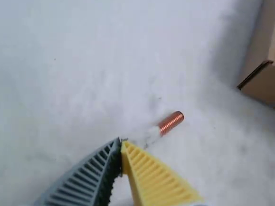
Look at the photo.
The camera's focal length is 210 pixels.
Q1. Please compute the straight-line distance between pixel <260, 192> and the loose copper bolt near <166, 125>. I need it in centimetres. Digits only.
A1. 7.8

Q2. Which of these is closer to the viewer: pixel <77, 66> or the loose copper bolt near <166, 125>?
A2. loose copper bolt near <166, 125>

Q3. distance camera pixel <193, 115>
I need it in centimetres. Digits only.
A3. 17.0

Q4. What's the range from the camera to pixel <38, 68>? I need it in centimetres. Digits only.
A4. 18.5

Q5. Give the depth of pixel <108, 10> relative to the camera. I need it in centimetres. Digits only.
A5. 21.2

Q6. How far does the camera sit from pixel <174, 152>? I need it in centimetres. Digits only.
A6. 15.9

